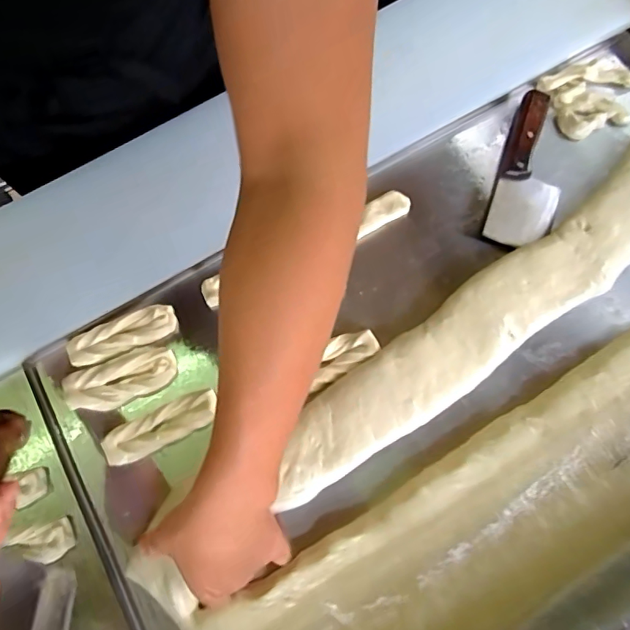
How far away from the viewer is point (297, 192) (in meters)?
0.252

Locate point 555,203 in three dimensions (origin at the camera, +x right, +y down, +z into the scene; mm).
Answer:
(272, -129, 576)

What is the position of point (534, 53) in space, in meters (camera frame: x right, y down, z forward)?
(0.324, -0.393, 0.740)

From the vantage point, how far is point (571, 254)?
52.9 centimetres

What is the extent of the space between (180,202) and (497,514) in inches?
20.07

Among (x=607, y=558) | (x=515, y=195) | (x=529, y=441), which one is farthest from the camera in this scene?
(x=515, y=195)

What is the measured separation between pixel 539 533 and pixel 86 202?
24.94 inches

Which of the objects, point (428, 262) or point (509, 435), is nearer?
point (509, 435)

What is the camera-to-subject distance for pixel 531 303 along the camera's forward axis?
1.653 ft

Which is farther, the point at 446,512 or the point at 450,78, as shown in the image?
the point at 450,78

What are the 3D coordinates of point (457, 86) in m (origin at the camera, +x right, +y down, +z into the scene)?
(0.250, -0.411, 0.872)

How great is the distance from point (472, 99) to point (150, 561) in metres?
0.841

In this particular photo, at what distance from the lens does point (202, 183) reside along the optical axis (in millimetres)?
627

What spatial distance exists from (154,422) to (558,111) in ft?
1.969

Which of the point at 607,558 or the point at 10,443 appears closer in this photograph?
the point at 10,443

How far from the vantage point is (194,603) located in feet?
1.390

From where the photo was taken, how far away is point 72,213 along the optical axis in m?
0.608

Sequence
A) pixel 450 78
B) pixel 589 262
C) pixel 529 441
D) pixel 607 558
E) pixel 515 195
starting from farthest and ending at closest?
pixel 450 78, pixel 515 195, pixel 589 262, pixel 529 441, pixel 607 558

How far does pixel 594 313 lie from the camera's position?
53.5 centimetres

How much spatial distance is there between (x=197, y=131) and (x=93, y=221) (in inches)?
7.29

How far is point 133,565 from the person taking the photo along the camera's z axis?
42.9 cm

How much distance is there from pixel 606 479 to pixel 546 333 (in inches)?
5.83

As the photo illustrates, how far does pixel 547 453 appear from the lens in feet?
1.514
